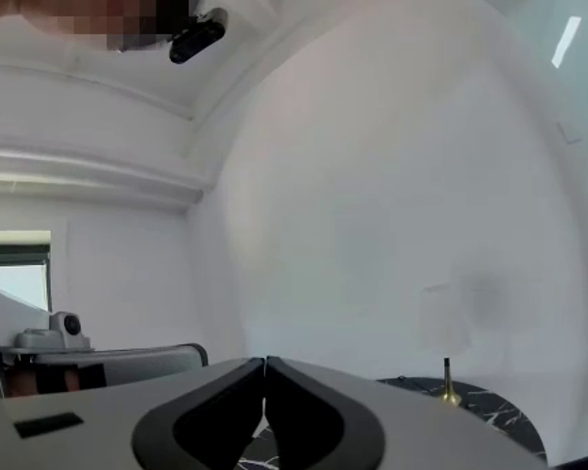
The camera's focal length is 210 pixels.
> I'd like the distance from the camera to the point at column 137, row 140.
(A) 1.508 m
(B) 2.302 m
(A)
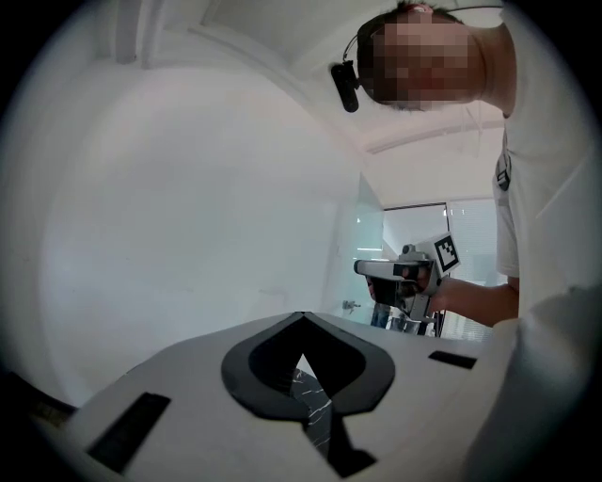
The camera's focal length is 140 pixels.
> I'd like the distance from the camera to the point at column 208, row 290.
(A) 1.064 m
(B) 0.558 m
(B)
